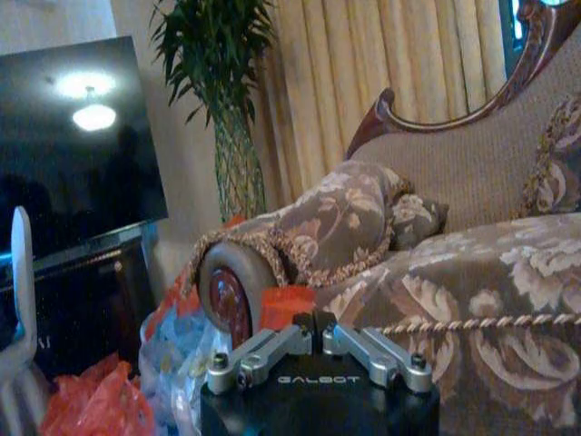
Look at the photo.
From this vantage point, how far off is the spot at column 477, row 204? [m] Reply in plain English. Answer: The camera is 1.15 m from the spot at column 477, row 204.
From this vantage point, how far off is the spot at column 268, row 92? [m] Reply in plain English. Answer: The camera is 2.50 m from the spot at column 268, row 92.
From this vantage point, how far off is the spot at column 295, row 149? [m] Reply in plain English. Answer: The camera is 2.51 m from the spot at column 295, row 149.
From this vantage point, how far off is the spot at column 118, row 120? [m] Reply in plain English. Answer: The camera is 1.98 m from the spot at column 118, row 120.
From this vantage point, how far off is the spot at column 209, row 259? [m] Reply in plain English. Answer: The camera is 0.93 m from the spot at column 209, row 259.
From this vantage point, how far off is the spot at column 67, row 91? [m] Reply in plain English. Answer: The camera is 1.88 m from the spot at column 67, row 91.
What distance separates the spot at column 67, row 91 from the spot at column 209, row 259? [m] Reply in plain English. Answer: Roughly 1.68 m in a straight line.
